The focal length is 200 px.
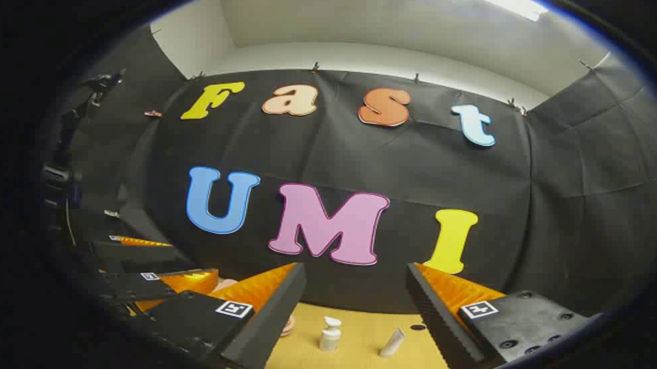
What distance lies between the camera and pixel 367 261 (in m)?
0.591

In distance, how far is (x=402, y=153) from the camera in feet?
2.075

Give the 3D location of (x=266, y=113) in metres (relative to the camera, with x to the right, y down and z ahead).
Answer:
(-0.257, -0.323, 0.735)

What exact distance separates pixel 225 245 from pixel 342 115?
0.709 meters

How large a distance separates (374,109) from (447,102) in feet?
1.043

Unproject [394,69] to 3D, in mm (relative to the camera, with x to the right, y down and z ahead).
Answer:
(302, -675, 810)

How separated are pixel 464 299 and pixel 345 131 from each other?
66.6 centimetres

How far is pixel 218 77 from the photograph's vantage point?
72.3 cm

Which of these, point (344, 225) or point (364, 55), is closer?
point (344, 225)

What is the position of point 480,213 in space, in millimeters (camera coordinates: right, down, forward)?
(535, 107, 557)

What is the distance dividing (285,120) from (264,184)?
28.0 cm

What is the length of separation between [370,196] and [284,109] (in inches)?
20.07

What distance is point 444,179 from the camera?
0.598m

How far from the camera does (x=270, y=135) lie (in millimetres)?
717

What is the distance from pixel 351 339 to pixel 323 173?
64.8 centimetres

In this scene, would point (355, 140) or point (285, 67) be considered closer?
point (355, 140)

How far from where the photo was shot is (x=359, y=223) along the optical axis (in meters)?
0.610

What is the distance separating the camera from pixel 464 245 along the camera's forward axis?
1.804 feet

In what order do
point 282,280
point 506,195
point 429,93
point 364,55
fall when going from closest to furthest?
1. point 282,280
2. point 506,195
3. point 429,93
4. point 364,55

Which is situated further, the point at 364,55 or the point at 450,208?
the point at 364,55

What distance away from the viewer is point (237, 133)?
2.442ft

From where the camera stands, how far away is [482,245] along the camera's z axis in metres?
0.536

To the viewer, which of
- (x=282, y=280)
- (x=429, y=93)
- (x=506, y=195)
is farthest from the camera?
(x=429, y=93)
